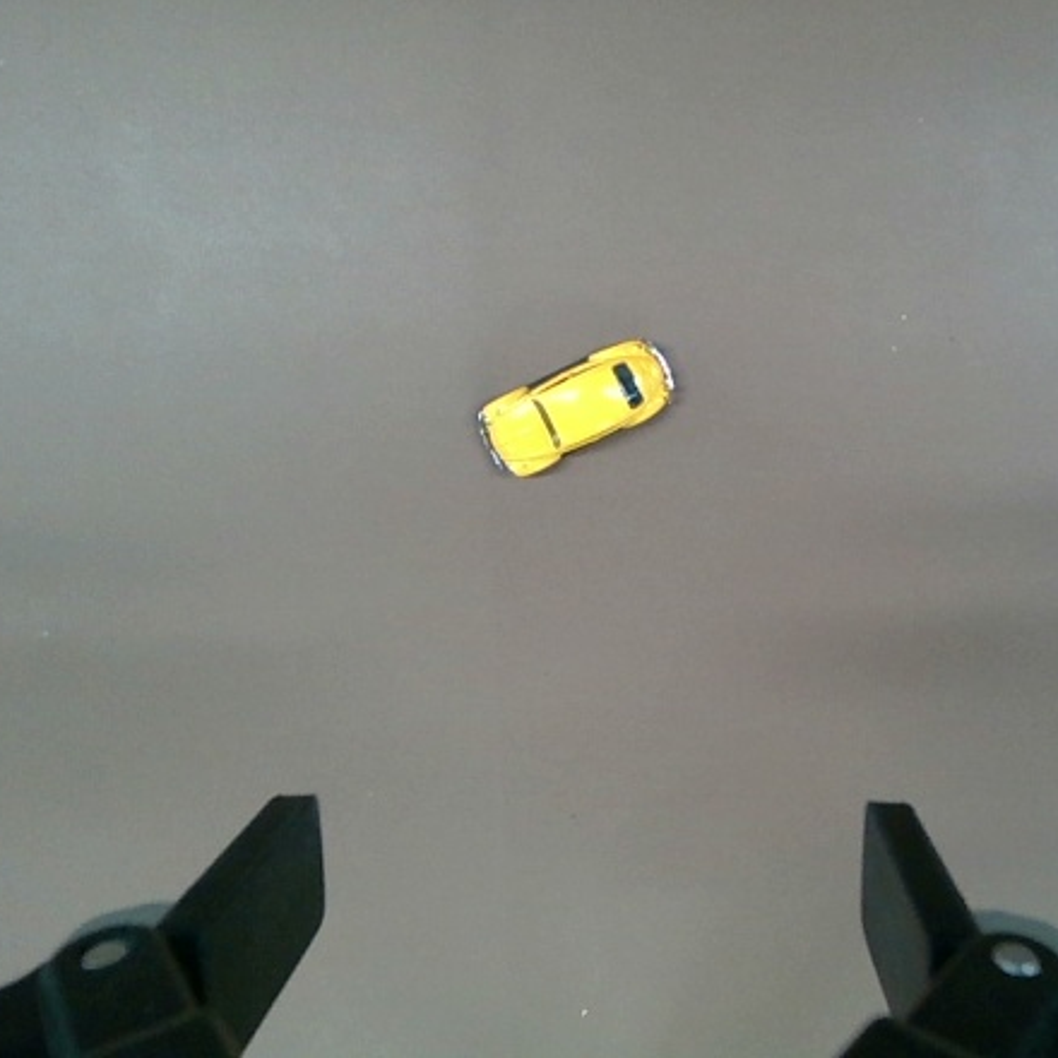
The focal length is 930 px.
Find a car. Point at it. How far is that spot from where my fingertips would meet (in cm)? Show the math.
Where the fingertips would meet: pixel (601, 823), depth ≈ 16.4 cm
Car: pixel (604, 395), depth ≈ 51.3 cm
Forward = object depth - fingertip depth = 51.3 - 16.4 = 34.9 cm
Right of the fingertips ≈ -2.1 cm
Down from the fingertips ≈ -10.9 cm
Total distance = √(forward² + right² + down²) = √(34.9² + (-2.1)² + (-10.9)²) = 36.6 cm
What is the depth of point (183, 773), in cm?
58.4
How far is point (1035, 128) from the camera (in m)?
0.522
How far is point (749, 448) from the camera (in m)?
0.552
